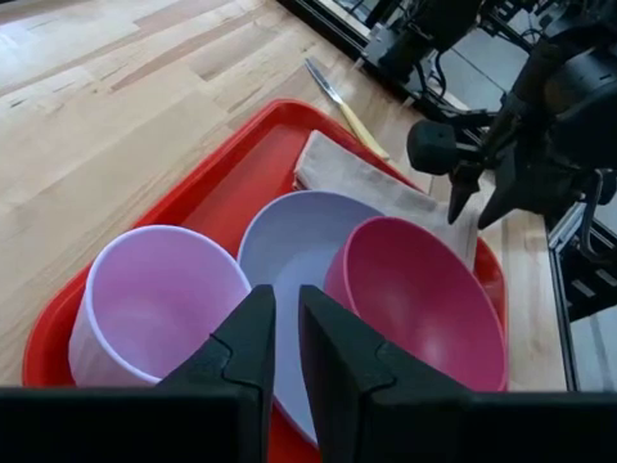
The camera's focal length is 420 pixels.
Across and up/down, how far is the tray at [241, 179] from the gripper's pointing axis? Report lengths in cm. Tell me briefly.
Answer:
Shift 2.3 cm to the left and 3.5 cm down.
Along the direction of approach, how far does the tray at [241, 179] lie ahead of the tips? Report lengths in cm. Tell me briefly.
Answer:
I'd say 31.4 cm.
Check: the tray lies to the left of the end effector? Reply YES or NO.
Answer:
YES
